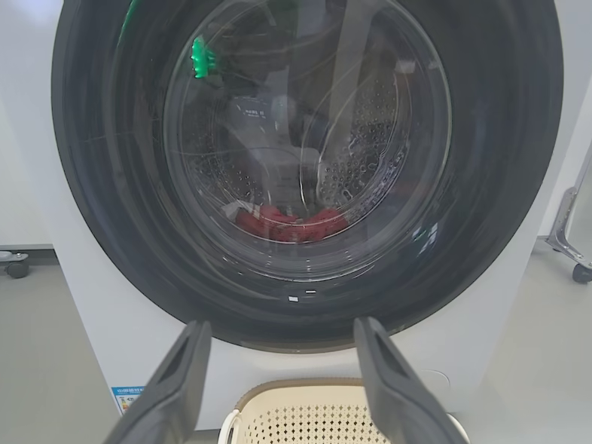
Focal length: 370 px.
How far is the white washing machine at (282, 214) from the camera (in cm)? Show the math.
Physical span ≈ 55.0 cm
Edges: (44, 214), (541, 214)
Span in the image = 541 − 44 = 497 px
Depth = focal length × physical span ÷ span in the image = 370 × 55.0 ÷ 497 = 40.9 cm
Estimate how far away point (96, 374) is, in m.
0.71
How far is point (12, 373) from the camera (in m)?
0.72
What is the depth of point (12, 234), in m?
0.98
